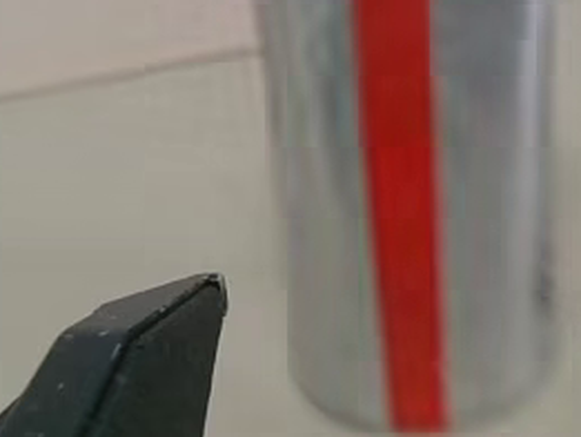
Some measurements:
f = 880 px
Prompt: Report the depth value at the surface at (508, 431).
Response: 14.8 cm.

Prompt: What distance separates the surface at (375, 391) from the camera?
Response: 15.6 cm.

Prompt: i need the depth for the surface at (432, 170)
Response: 13.4 cm.

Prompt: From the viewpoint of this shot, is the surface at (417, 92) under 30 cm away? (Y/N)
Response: Y.

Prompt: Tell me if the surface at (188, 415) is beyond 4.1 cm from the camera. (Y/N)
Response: Y.

